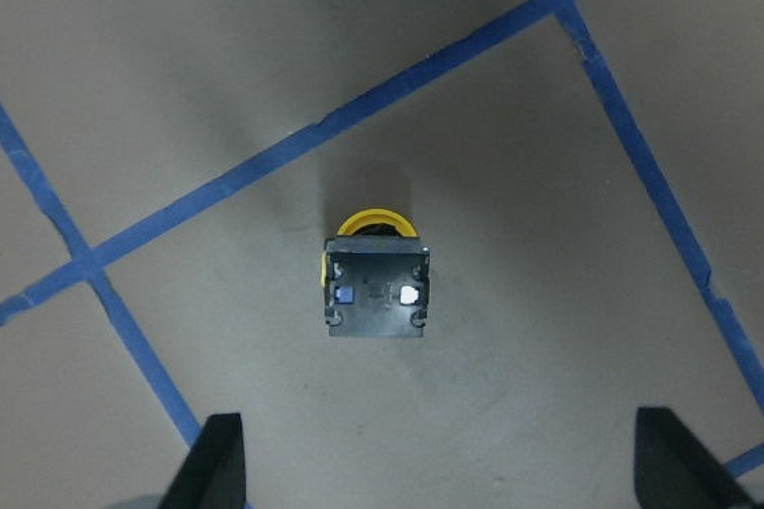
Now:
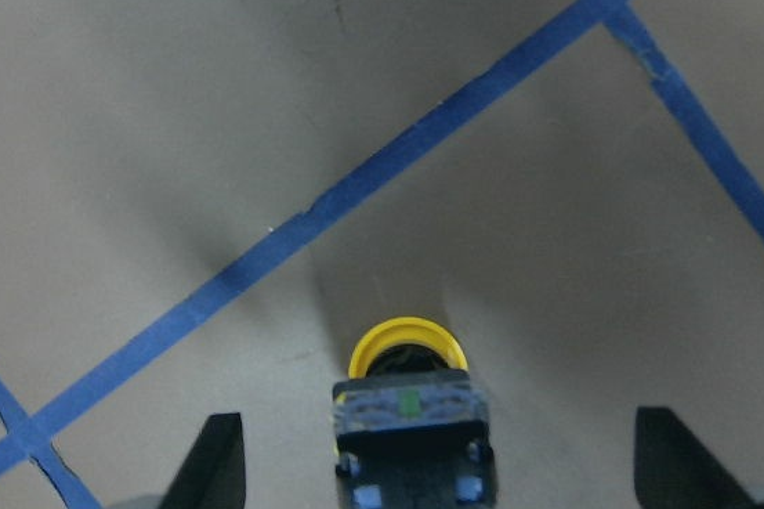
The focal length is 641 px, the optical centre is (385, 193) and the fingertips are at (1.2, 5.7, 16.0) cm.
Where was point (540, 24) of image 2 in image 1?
[509, 8]
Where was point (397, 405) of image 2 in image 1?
[370, 246]
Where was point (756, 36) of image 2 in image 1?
[664, 39]
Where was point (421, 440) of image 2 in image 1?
[383, 263]
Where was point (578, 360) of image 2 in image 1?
[500, 256]
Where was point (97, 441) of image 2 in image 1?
[139, 273]
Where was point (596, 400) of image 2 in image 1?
[508, 287]
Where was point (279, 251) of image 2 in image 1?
[294, 149]
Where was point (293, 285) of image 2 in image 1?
[301, 176]
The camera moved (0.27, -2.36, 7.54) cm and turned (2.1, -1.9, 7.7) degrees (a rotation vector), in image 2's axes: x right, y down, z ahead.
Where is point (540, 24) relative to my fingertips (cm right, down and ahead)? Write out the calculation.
Same point in image 1: (509, 8)
Lens distortion: small
Without the rotation = (509, 8) rotated by (-2.1, 1.9, -7.7) degrees = (505, 16)
Disparity in x = 505 - 540 = -35 px
Pixels from centre = 505 - 385 = 120 px
Depth = (focal length · move right - pixels from centre · move ahead) / disparity = (641 · 0.27 - 120 · 7.54) / (-35) = (173.07 - 904.8) / (-35) = -731.73 / (-35) = 20.9 cm
Right of the camera = (x - centre x) · depth / focal length = (540 - 385) · 20.9 / 641 = 5.1 cm
Down from the camera = (y - centre y) · depth / focal length = (24 - 193) · 20.9 / 641 = -5.5 cm
From the fingertips = (right, down, depth) - fingertips = (5.1, -5.5, 20.9) - (1.2, 5.7, 16.0) = (3.9, -11.2, 4.9) cm
Between the fingers? no
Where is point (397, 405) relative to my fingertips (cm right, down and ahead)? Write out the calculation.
Same point in image 1: (370, 246)
Lens distortion: small
Without the rotation = (370, 246) rotated by (-2.1, 1.9, -7.7) degrees = (400, 270)
Disparity in y = 270 - 405 = -135 px
Pixels from centre = 270 - 193 = 77 px
Depth = (focal length · move down - pixels from centre · move ahead) / disparity = (641 · (-2.36) - 77 · 7.54) / (-135) = (-1512.76 - 580.58) / (-135) = -2093.34 / (-135) = 15.5 cm
Right of the camera = (x - centre x) · depth / focal length = (397 - 385) · 15.5 / 641 = 0.3 cm
Down from the camera = (y - centre y) · depth / focal length = (405 - 193) · 15.5 / 641 = 5.1 cm
From the fingertips = (right, down, depth) - fingertips = (0.3, 5.1, 15.5) - (1.2, 5.7, 16.0) = (-0.9, -0.6, -0.5) cm
Between the fingers? yes
